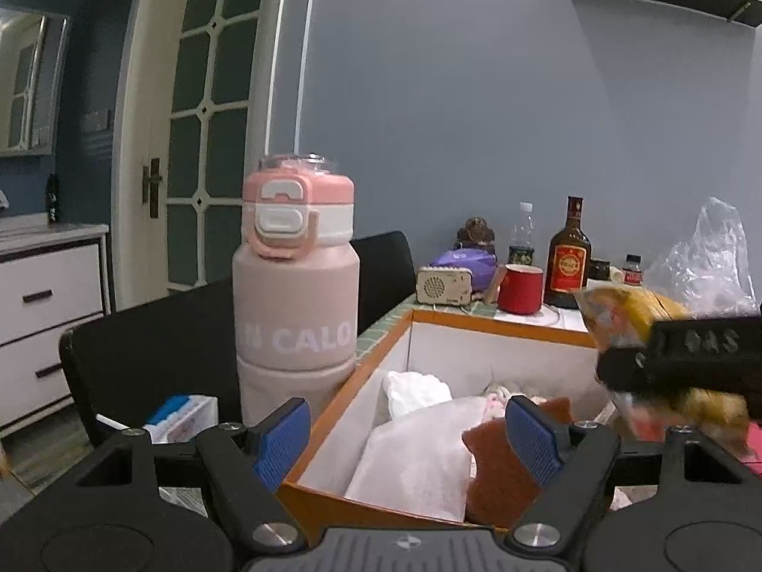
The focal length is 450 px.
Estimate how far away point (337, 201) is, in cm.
24.1
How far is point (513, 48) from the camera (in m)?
1.009
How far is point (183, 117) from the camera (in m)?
1.467
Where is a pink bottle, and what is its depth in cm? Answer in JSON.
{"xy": [295, 306], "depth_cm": 23.5}
